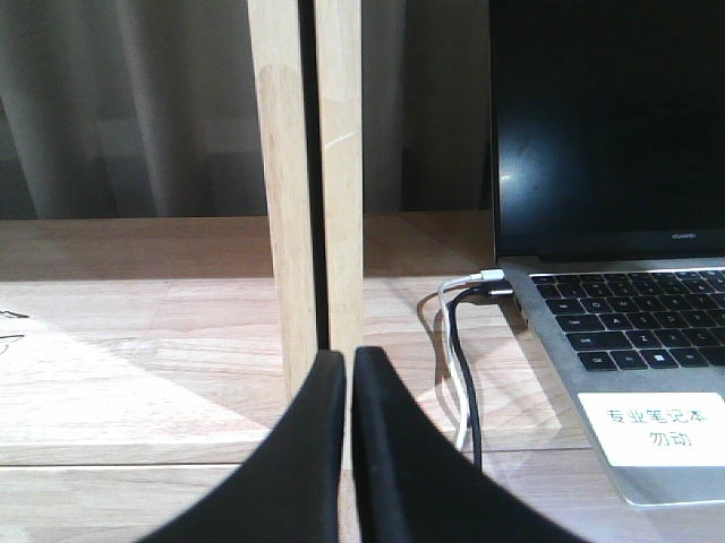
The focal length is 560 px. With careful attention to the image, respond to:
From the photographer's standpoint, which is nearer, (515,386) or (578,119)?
(515,386)

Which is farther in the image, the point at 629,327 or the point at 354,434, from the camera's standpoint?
the point at 629,327

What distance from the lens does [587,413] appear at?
31.3 cm

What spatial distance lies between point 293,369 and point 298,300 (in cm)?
4.2

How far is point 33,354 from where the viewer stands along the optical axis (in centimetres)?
38.3

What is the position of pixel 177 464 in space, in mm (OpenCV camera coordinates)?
(-99, 123, 323)

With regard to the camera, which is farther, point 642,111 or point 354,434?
point 642,111

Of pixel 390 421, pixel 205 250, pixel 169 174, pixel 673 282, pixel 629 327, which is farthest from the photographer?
pixel 169 174

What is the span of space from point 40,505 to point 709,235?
524 millimetres

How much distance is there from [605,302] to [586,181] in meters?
0.108

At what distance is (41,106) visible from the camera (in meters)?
0.614

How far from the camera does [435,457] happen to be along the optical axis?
0.249 ft

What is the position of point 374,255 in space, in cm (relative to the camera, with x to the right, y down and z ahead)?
(2.2, 0.5, 50.4)

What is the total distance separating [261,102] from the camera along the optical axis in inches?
8.74

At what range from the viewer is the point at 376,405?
0.091 m

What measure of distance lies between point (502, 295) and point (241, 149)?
14.39 inches

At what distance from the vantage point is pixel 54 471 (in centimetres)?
32.3

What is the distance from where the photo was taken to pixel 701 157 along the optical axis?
458 millimetres

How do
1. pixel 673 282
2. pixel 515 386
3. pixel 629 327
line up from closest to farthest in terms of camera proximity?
pixel 515 386 < pixel 629 327 < pixel 673 282

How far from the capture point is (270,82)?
21.9cm

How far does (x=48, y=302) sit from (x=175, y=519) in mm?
435

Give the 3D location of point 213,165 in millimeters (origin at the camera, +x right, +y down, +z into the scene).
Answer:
(-160, -98, 657)

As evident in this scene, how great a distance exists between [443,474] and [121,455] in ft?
0.974
